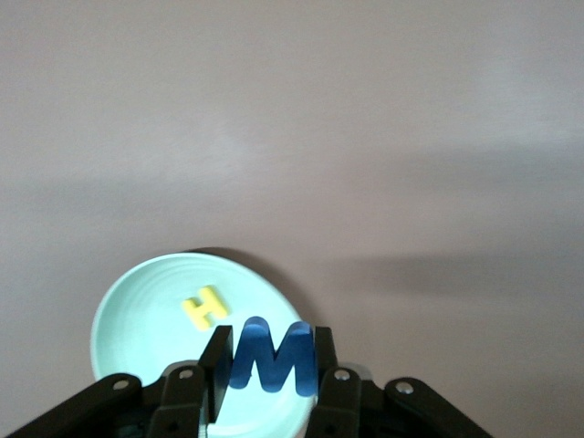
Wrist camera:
Operator: Estimate depth: the surface at x=443, y=403. (Unit: centimetres) Answer in a sentence.
Robot: The camera is separated from the surface at x=443, y=403 by 10.1 centimetres.
Operator: Tell me the distance from the viewpoint to the surface at x=408, y=324. (Unit: centimetres) Answer in a sentence.
Robot: The surface at x=408, y=324 has a depth from the camera of 29.3 centimetres.
Operator: Find a mint green plate. Give the pixel, then the depth in centimetres. Don't guess: give 'none' if it isn't shown.
Robot: x=137, y=320, 32.1 centimetres
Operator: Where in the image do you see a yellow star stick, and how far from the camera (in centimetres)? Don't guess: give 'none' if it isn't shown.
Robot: none
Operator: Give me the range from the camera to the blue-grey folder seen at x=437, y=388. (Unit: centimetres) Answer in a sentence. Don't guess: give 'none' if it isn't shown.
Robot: none
